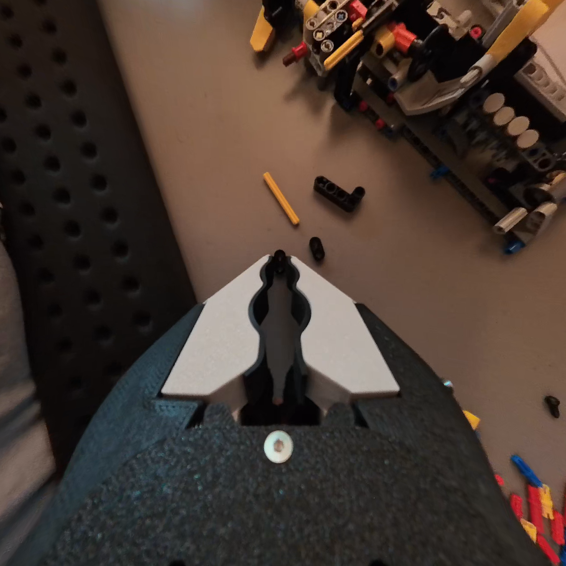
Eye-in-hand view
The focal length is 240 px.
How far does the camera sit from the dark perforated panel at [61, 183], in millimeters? About 143 millimeters
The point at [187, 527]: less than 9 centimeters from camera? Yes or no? Yes
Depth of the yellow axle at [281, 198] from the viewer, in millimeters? About 154 millimeters
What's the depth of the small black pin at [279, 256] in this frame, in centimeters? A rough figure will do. About 15 centimeters
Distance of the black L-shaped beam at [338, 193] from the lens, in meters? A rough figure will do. About 0.15 meters
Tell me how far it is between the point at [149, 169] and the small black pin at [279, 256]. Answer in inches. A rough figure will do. About 4 inches
